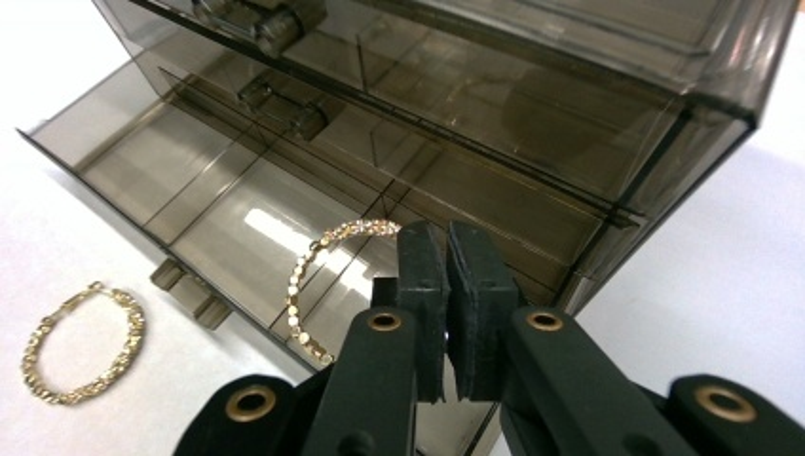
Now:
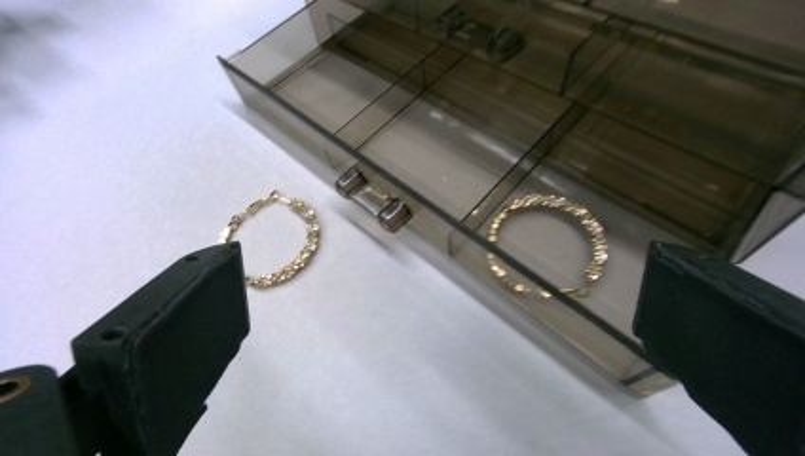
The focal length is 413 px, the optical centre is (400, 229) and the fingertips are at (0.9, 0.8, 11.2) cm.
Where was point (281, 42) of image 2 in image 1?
[114, 96]
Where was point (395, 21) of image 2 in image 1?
[217, 85]
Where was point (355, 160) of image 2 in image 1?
[167, 256]
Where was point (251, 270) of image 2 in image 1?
[62, 382]
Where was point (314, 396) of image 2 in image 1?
out of view
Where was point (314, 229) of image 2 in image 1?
[137, 325]
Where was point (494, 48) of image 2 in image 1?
[293, 129]
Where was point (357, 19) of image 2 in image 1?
[187, 77]
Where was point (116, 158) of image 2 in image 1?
out of view
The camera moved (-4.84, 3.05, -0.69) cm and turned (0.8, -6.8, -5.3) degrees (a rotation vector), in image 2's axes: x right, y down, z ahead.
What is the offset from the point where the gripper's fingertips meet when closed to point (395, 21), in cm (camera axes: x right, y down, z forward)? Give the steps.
In image 1: (217, 85)
Lens distortion: small
With the camera's turn undone = (217, 85) rotated by (-0.8, 6.8, 5.3) degrees = (287, 84)
Shift in x = 287 - 395 = -108 px
Pixels from centre = 287 - 400 = -113 px
Depth = (focal length × move right - pixels from centre × move ahead) / shift = (413 × (-4.84) - (-113) × (-0.69)) / (-108) = (-1998.92 - 77.97) / (-108) = -2076.89 / (-108) = 19.2 cm
Right of the camera = (x - centre x) × depth / focal length = (395 - 400) × 19.2 / 413 = -0.2 cm
Down from the camera = (y - centre y) × depth / focal length = (21 - 229) × 19.2 / 413 = -9.7 cm
Offset = (right, down, depth) - fingertips = (-0.2, -9.7, 19.2) - (0.9, 0.8, 11.2) = (-1.1, -10.5, 8.0) cm
Between the fingers? no
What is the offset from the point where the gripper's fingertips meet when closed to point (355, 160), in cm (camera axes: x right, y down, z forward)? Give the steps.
In image 1: (167, 256)
Lens distortion: small
With the camera's turn undone = (167, 256) rotated by (-0.8, 6.8, 5.3) degrees = (226, 242)
Shift in x = 226 - 355 = -129 px
Pixels from centre = 226 - 400 = -174 px
Depth = (focal length × move right - pixels from centre × move ahead) / shift = (413 × (-4.84) - (-174) × (-0.69)) / (-129) = (-1998.92 - 120.06) / (-129) = -2118.98 / (-129) = 16.4 cm
Right of the camera = (x - centre x) × depth / focal length = (355 - 400) × 16.4 / 413 = -1.8 cm
Down from the camera = (y - centre y) × depth / focal length = (160 - 229) × 16.4 / 413 = -2.7 cm
Offset = (right, down, depth) - fingertips = (-1.8, -2.7, 16.4) - (0.9, 0.8, 11.2) = (-2.7, -3.5, 5.2) cm
Between the fingers? no
